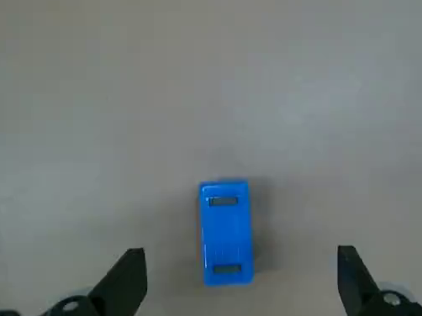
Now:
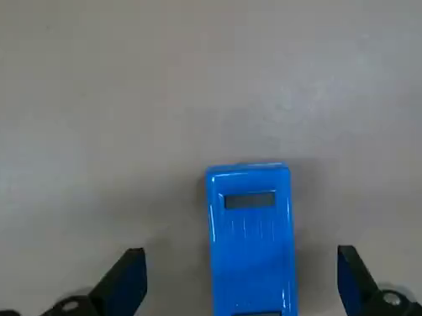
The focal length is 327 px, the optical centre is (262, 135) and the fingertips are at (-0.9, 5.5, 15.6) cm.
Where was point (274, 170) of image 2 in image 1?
[239, 183]
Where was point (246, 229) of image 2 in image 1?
[224, 220]
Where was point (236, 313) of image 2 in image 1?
[215, 265]
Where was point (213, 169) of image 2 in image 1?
[203, 183]
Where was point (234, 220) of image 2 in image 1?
[216, 214]
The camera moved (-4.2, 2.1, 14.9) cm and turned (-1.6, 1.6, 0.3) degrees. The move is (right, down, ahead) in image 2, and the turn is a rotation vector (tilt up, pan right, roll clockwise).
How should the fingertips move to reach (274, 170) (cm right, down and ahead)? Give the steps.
Match in image 1: (239, 183)
Lens distortion: small
Corrected for the turn = (239, 183) rotated by (1.6, -1.6, -0.3) degrees = (230, 174)
Shift in x = 230 - 274 = -44 px
Pixels from centre = 230 - 262 = -32 px
Depth = (focal length * move right - pixels from centre * move ahead) / shift = (327 * (-4.2) - (-32) * 14.9) / (-44) = (-1373.4 - (-476.8)) / (-44) = -896.6 / (-44) = 20.4 cm
Right of the camera = (x - centre x) * depth / focal length = (274 - 262) * 20.4 / 327 = 0.7 cm
Down from the camera = (y - centre y) * depth / focal length = (170 - 135) * 20.4 / 327 = 2.2 cm
Offset = (right, down, depth) - fingertips = (0.7, 2.2, 20.4) - (-0.9, 5.5, 15.6) = (1.6, -3.3, 4.8) cm
If I closed now, would that point be between the fingertips? no
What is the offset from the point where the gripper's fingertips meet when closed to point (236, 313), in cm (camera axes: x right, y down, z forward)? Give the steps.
Match in image 1: (215, 265)
Lens distortion: small
Corrected for the turn = (215, 265) rotated by (1.6, -1.6, -0.3) degrees = (207, 255)
Shift in y = 255 - 313 = -58 px
Pixels from centre = 255 - 135 = 120 px
Depth = (focal length * move down - pixels from centre * move ahead) / shift = (327 * 2.1 - 120 * 14.9) / (-58) = (686.7 - 1788) / (-58) = -1101.3 / (-58) = 19.0 cm
Right of the camera: about -1.5 cm
Down from the camera: about 10.5 cm
Offset = (right, down, depth) - fingertips = (-1.5, 10.5, 19.0) - (-0.9, 5.5, 15.6) = (-0.6, 5.0, 3.4) cm
If I closed now, would that point be between the fingertips? no
